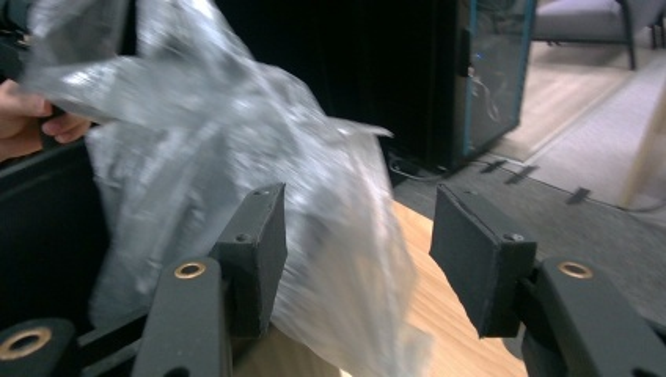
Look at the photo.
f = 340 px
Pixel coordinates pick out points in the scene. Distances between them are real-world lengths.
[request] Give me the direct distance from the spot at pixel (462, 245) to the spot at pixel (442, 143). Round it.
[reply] Roughly 1.6 m.
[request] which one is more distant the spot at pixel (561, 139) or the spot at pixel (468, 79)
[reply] The spot at pixel (561, 139) sits farther back.
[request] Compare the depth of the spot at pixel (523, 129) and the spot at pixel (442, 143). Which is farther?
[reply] The spot at pixel (523, 129).
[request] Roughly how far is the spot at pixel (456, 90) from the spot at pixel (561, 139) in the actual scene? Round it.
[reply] 0.9 m
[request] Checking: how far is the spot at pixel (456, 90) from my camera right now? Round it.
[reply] Looks like 1.4 m.
